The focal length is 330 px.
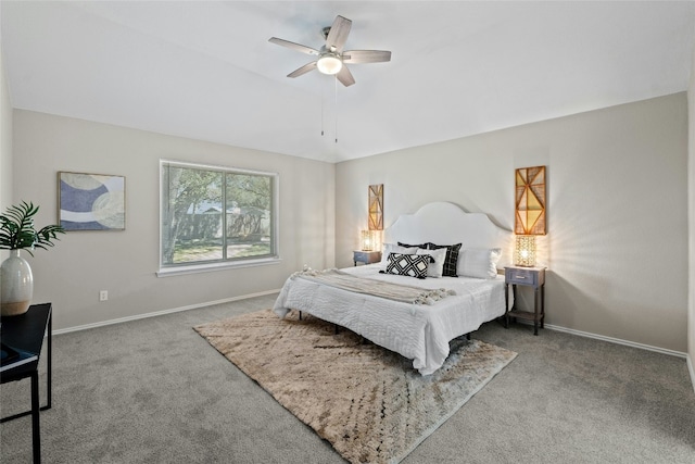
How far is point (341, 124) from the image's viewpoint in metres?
5.09

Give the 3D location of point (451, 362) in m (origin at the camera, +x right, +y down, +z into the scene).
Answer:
(0.92, 1.15, 2.89)

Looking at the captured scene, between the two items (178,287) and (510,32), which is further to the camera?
(178,287)

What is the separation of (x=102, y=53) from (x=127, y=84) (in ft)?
1.35

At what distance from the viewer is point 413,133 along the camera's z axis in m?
4.80

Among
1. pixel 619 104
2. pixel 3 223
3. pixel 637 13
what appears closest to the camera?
pixel 3 223

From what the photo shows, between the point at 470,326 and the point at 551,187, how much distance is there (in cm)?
197

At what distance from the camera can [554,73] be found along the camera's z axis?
10.6ft

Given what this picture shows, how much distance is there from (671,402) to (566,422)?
895mm

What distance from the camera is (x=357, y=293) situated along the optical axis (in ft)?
10.5

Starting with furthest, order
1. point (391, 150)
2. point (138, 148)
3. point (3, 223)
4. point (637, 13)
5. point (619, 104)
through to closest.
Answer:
point (391, 150)
point (138, 148)
point (619, 104)
point (637, 13)
point (3, 223)

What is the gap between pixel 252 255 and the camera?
550 cm

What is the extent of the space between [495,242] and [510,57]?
214 centimetres

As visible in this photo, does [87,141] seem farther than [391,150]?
No

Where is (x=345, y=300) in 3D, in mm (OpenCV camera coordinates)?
(-16, 678, 3246)

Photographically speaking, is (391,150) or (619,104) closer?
(619,104)

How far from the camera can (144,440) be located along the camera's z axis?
6.28ft

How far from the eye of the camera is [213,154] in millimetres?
4879

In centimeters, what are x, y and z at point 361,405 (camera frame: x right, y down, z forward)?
(9, 118, 222)

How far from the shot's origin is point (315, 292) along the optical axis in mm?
3611

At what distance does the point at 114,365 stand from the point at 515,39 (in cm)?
459

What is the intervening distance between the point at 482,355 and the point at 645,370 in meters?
1.30

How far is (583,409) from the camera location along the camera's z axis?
2.21 metres
